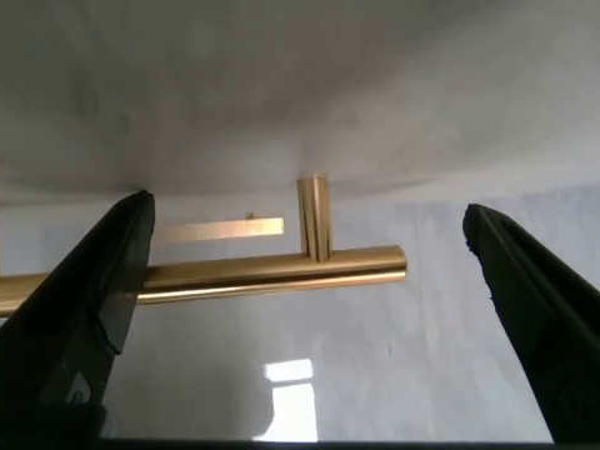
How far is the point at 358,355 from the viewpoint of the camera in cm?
56.0

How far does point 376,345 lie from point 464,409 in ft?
0.56

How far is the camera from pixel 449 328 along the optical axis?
0.60 m

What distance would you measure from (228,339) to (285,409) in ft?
0.40

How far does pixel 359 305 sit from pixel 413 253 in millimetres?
107

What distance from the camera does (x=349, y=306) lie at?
558mm

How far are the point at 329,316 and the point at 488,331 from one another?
0.25 meters

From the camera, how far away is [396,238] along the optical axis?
22.68 inches

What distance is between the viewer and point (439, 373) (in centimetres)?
59.1

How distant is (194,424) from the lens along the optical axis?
50.9cm

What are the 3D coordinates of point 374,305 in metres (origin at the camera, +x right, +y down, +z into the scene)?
(0.101, 0.110, 0.568)

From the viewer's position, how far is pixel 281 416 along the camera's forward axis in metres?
0.54

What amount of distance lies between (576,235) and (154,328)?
63.7cm

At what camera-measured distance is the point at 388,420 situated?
0.57 metres

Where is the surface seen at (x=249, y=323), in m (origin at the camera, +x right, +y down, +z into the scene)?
(-0.065, 0.126, 0.524)

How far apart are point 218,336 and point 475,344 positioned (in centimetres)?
37.1

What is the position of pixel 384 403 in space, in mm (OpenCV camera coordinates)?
(116, 245, 569)

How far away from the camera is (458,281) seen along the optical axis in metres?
0.60
